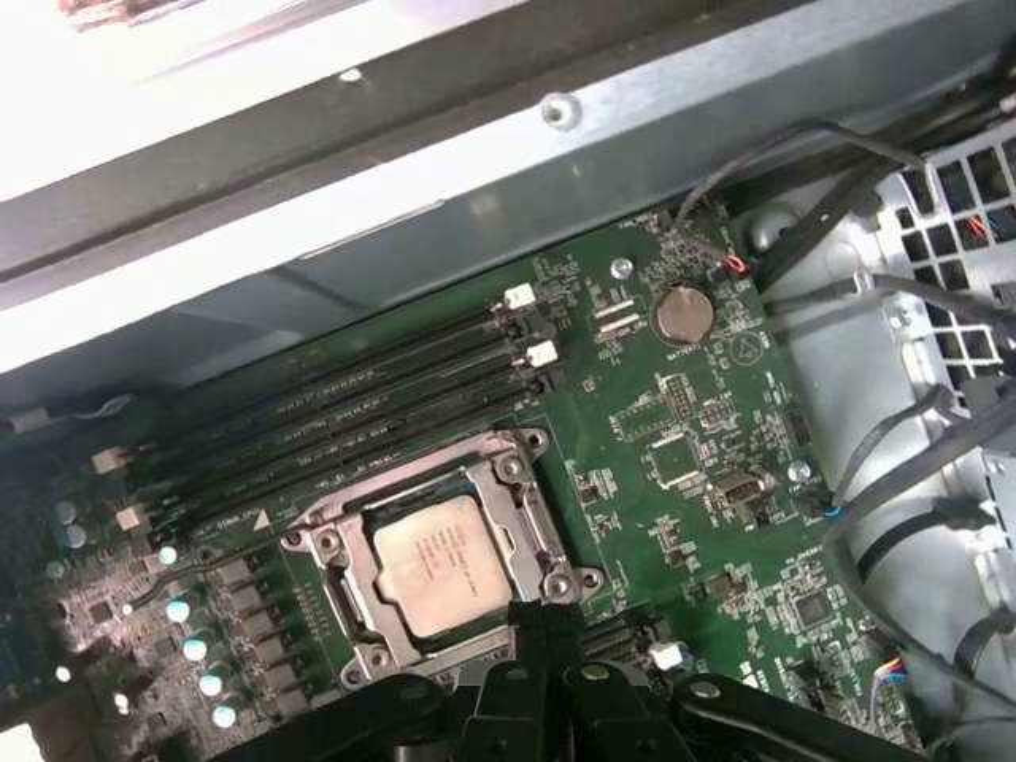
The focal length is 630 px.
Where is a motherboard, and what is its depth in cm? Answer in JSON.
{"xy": [573, 427], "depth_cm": 23.3}
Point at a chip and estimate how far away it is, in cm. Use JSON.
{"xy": [442, 575], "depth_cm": 22.4}
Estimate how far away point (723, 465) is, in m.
0.237
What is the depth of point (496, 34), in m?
0.077
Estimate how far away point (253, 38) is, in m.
0.243
